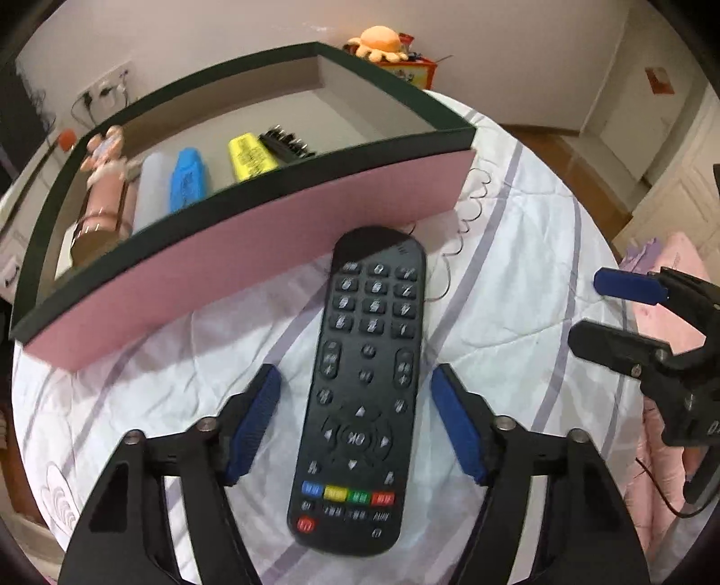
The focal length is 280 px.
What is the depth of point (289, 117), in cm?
20.7
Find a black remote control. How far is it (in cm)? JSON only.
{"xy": [356, 443], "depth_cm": 9.2}
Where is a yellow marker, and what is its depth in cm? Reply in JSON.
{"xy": [251, 159], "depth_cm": 15.5}
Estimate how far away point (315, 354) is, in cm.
12.0
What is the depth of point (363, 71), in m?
0.17
